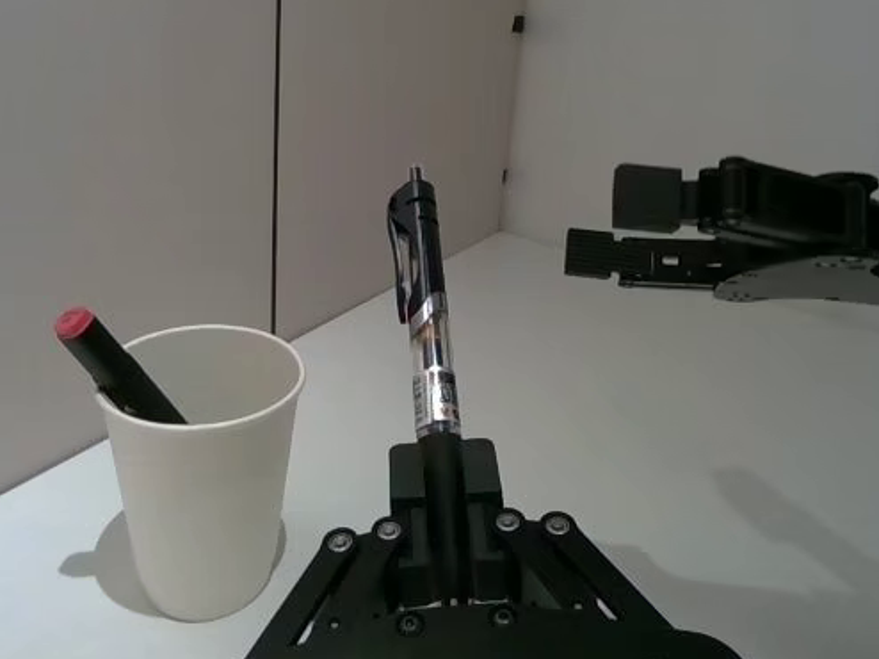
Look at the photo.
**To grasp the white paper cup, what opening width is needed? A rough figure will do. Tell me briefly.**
It measures about 0.07 m.

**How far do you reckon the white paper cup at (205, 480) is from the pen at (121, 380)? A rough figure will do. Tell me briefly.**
I'd say 0.05 m.

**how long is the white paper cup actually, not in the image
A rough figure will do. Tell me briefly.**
About 0.13 m, I think.

